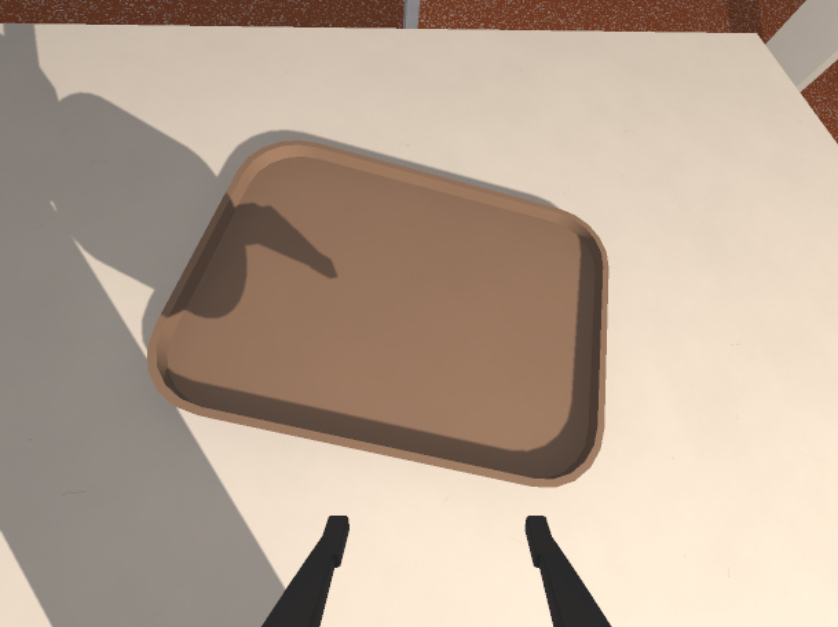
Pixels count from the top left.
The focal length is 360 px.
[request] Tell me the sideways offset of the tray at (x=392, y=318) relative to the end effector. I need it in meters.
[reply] 0.031 to the left
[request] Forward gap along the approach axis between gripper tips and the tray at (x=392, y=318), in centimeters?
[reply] 13.9
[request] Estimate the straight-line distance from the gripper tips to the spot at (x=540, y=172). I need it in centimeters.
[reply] 29.6
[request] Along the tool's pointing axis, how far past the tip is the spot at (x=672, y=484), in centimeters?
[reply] 8.8
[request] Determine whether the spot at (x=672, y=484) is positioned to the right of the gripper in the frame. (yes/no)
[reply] Yes
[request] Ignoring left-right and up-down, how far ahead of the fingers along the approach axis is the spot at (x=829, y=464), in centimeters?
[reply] 11.1
